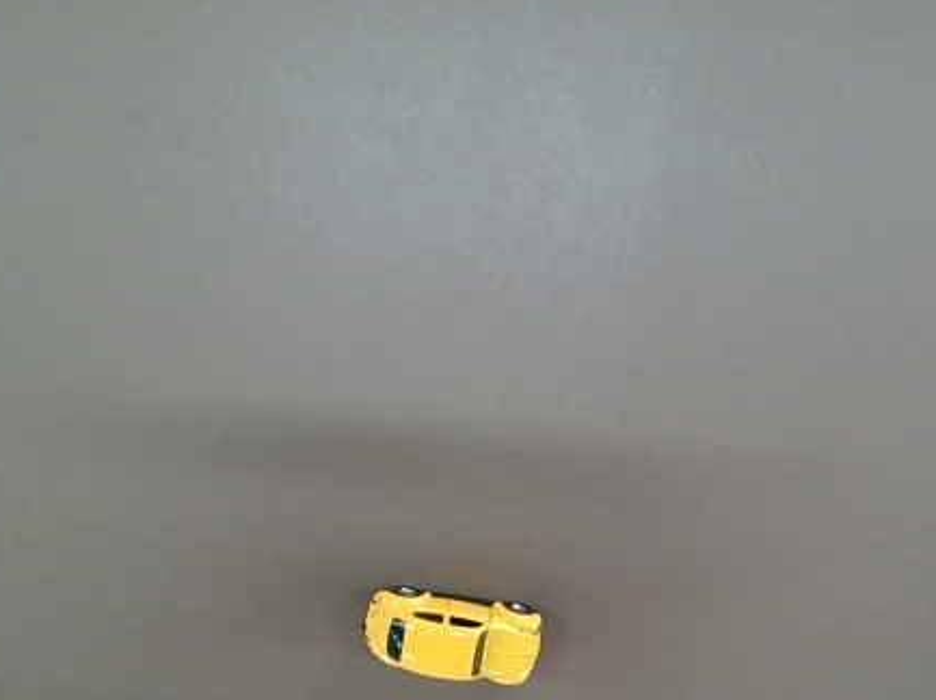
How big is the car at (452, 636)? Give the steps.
Physical size: about 10.5 cm
Edge pixels: (366, 624), (539, 648)
Apparent size = sqrt((539 - 366)^2 + (648 - 624)^2) = 175 px
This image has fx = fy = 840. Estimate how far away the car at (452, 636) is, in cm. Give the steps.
Distance from the camera = focal length * physical size / apparent size = 840 * 10.5 / 175 = 50.4 cm
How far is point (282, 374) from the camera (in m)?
0.489
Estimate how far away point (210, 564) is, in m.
0.516
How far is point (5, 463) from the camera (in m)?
0.503
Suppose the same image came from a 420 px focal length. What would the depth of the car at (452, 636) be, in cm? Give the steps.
Distance from the camera = focal length * physical size / apparent size = 420 * 10.5 / 175 = 25.2 cm
